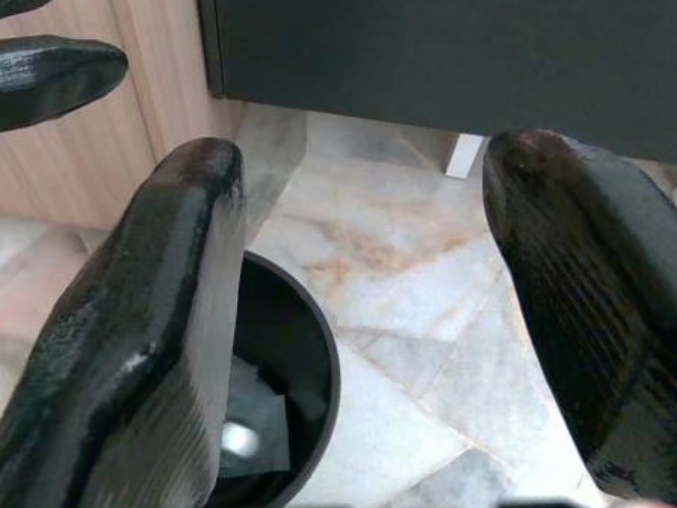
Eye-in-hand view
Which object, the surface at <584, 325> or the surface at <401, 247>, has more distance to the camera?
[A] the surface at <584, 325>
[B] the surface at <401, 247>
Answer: B
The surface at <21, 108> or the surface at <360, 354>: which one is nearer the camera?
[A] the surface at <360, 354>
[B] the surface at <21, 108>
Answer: B
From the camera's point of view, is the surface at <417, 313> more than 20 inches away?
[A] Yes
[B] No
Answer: A
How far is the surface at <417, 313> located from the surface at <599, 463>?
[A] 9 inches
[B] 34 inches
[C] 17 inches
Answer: B
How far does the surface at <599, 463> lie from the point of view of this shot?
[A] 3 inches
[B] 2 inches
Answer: A
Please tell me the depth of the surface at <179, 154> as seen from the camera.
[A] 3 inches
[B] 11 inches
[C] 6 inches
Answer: A
